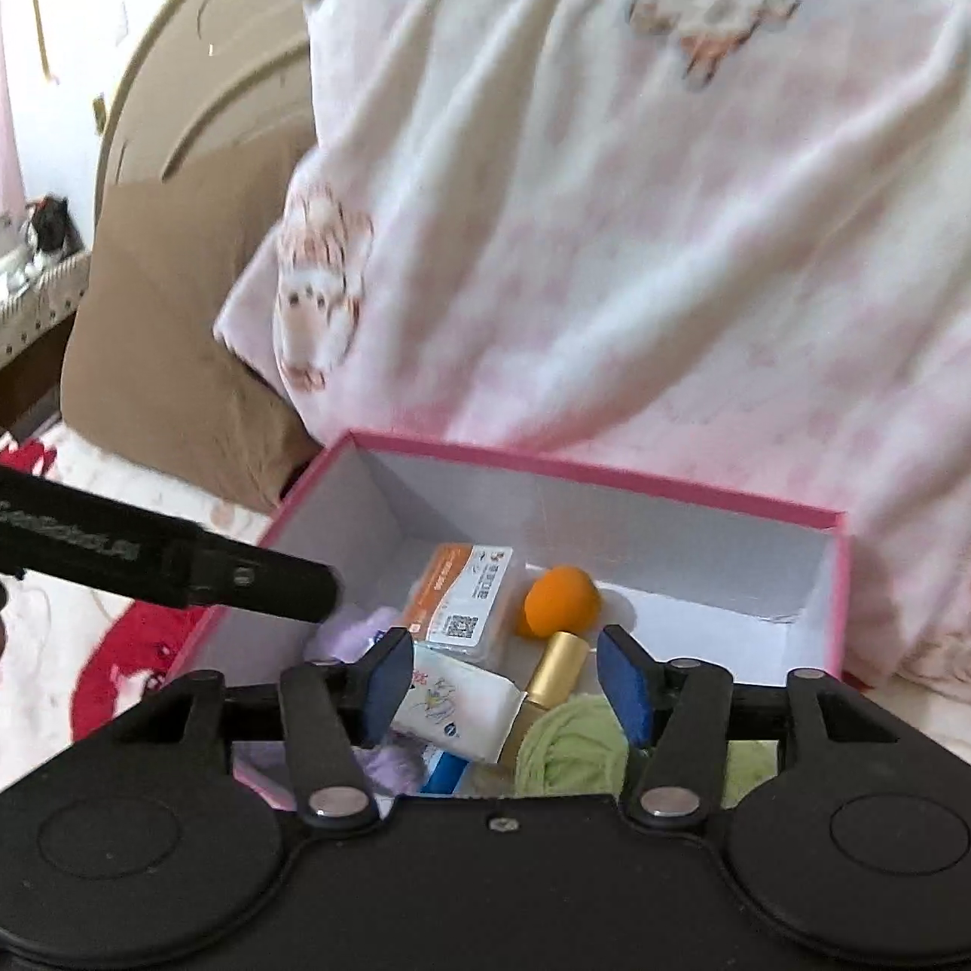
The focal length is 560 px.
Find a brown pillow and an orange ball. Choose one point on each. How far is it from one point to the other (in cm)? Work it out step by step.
Brown pillow: at (151, 387), depth ≈ 48.1 cm
Orange ball: at (561, 602), depth ≈ 31.2 cm
Offset across the image ≈ 43.0 cm
Depth offset = 48.1 − 31.2 = 16.9 cm
Straight-line distance = √(offset across the image² + depth offset²) = √(43.0² + 16.9²) = 46.2 cm
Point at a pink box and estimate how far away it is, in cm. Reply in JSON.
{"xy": [737, 581], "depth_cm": 29.5}
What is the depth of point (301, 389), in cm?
37.3
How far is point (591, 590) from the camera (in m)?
0.315
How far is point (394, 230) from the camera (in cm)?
28.5
